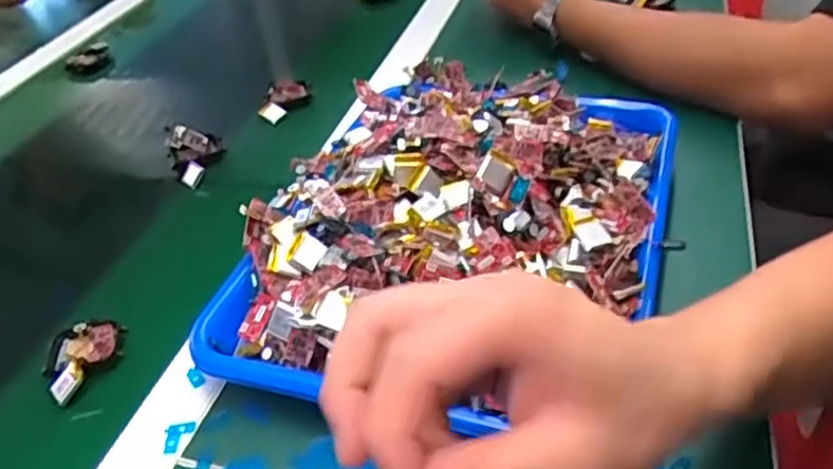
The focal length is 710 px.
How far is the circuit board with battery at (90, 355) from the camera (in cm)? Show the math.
Opposite edges: (50, 395), (125, 328)
Physical span: about 6.3 cm
Span in pixels = sqrt((125 - 50)^2 + (395 - 328)^2) = 101 px
Distance from the camera = focal length * physical span / span in pixels = 710 * 6.3 / 101 = 44.3 cm
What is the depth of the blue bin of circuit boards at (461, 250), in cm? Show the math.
Opposite edges: (195, 320), (670, 201)
Physical span: about 32.3 cm
Span in pixels = sqrt((670 - 195)^2 + (320 - 201)^2) = 490 px
Distance from the camera = focal length * physical span / span in pixels = 710 * 32.3 / 490 = 46.8 cm
